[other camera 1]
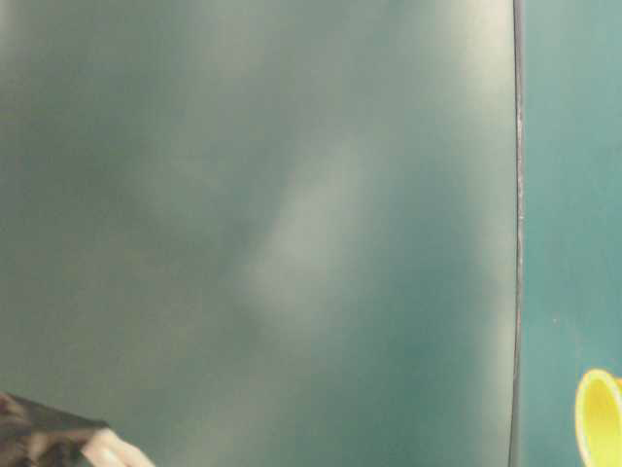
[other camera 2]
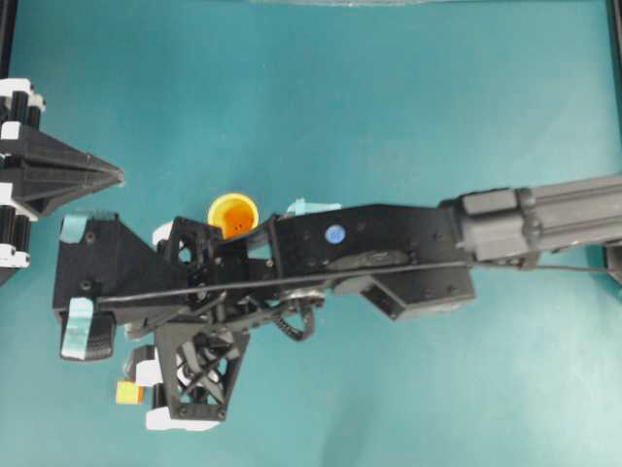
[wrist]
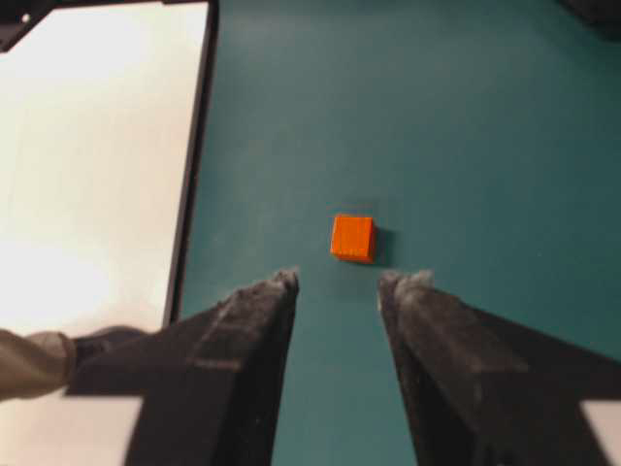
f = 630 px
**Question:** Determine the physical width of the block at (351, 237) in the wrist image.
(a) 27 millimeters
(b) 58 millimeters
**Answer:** (a)

